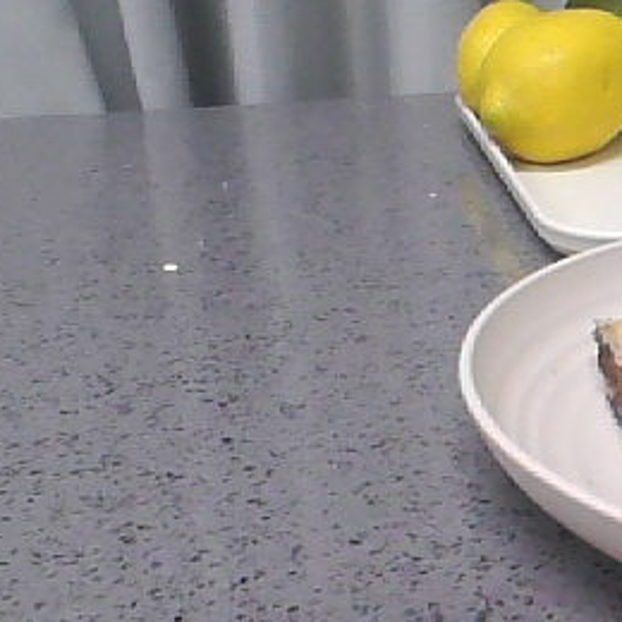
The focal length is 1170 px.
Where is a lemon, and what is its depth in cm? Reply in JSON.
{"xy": [563, 80], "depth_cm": 48.9}
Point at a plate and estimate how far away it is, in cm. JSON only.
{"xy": [529, 379], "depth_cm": 31.0}
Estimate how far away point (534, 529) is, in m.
0.26
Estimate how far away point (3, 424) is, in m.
0.33
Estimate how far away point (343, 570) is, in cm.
25.4
